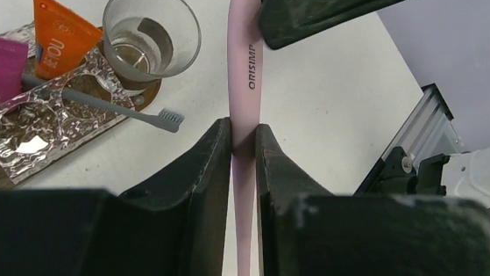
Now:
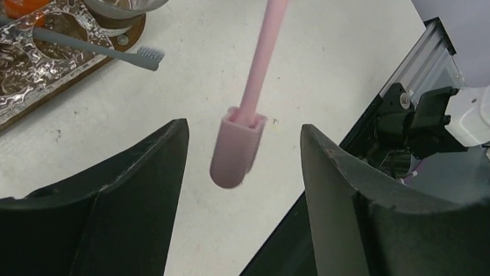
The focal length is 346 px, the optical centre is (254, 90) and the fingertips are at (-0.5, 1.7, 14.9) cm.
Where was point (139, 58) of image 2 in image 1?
[160, 120]
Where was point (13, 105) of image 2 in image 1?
[36, 161]
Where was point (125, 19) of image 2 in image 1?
[145, 82]
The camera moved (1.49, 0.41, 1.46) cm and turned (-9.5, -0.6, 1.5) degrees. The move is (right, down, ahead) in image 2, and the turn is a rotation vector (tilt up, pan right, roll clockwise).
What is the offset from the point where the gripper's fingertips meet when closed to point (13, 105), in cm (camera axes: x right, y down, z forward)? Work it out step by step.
Same point in image 1: (36, 161)
Lens distortion: small
With the camera's turn undone = (36, 161) rotated by (9.5, 0.6, -1.5) degrees = (47, 108)
Shift in x = 47 − 13 = 34 px
Pixels from centre = 47 − 254 = -207 px
Depth = (focal length × move right − pixels from centre × move ahead) ÷ shift = (346 × 1.49 − (-207) × 1.46) ÷ 34 = (515.54 − (-302.22)) ÷ 34 = 817.76 ÷ 34 = 24.1 cm
Right of the camera ≈ -17.0 cm
Down from the camera ≈ 1.0 cm
Offset = (right, down, depth) − fingertips = (-17.0, 1.0, 24.1) − (-0.5, 1.7, 14.9) = (-16.5, -0.7, 9.2) cm
Would closing now pinch that exact spot? no
